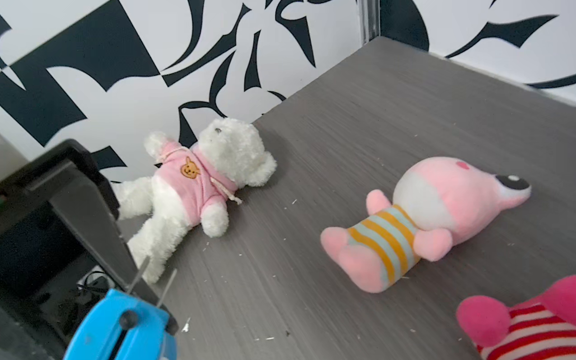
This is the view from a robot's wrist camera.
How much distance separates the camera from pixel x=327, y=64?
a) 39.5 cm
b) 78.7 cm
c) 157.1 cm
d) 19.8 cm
b
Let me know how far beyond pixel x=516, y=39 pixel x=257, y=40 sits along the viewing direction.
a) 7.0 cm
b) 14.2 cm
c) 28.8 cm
b
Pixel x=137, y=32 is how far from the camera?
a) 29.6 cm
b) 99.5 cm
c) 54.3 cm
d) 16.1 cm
c
